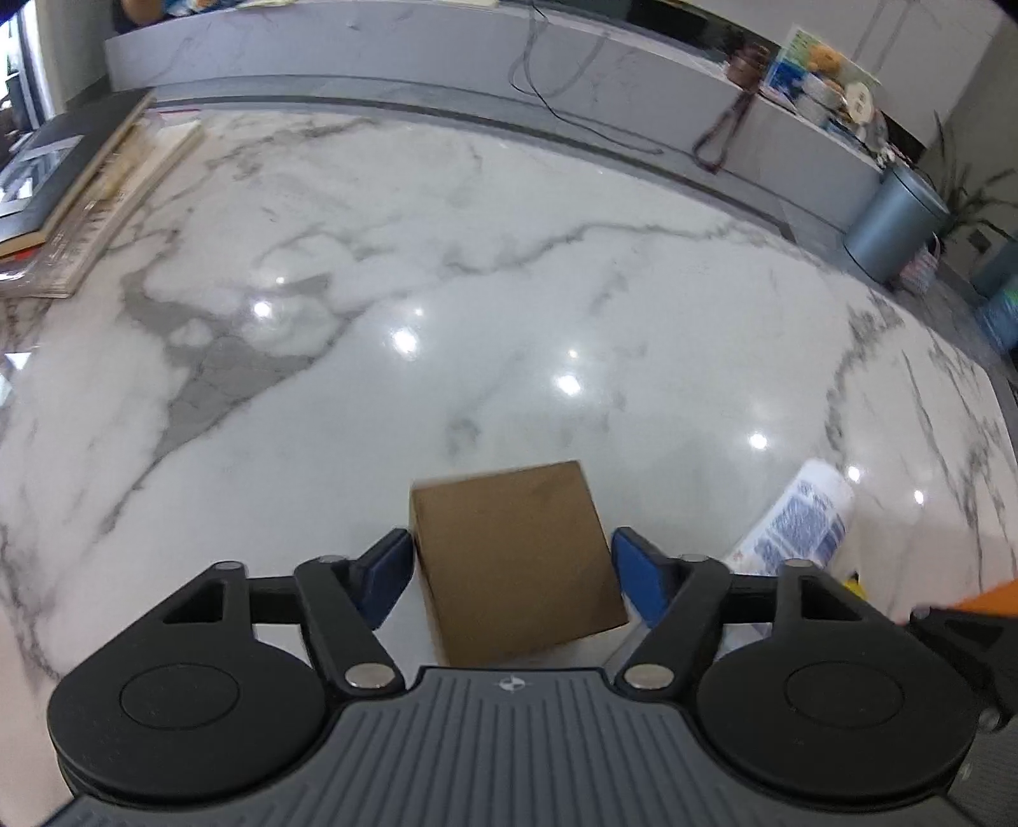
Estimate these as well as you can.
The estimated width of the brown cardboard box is 5.3 cm.
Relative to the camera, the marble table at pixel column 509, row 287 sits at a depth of 25.4 cm.
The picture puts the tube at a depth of 18.7 cm.
